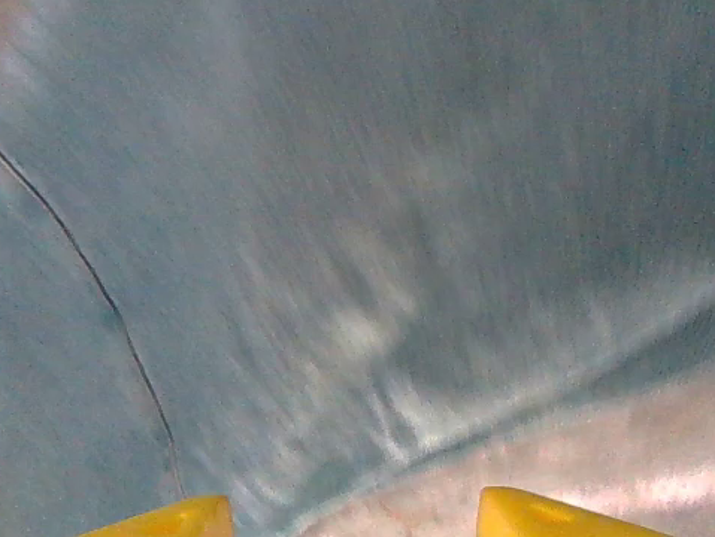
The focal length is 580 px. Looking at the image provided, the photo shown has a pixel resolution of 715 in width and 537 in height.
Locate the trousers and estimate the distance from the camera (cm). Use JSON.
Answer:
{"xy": [393, 164], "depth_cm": 17.2}

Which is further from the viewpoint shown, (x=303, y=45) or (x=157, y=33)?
(x=157, y=33)

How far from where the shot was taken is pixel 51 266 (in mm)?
277

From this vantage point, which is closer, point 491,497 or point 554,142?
point 491,497

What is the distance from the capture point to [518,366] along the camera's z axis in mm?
166

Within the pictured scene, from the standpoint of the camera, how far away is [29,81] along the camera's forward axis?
25.2 cm

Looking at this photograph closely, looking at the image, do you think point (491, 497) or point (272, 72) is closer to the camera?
point (491, 497)

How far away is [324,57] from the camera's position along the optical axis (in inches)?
6.92

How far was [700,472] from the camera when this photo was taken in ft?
0.48

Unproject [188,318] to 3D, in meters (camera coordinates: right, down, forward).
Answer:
(-0.068, 0.020, 0.235)

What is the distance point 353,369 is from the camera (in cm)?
19.7

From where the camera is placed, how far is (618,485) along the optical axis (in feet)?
0.52

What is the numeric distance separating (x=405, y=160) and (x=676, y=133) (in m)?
0.07

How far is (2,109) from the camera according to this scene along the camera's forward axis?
0.879ft

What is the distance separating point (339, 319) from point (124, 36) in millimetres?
132

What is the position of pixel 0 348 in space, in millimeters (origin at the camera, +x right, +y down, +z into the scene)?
(-202, 45, 323)

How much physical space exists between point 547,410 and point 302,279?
8.9 cm
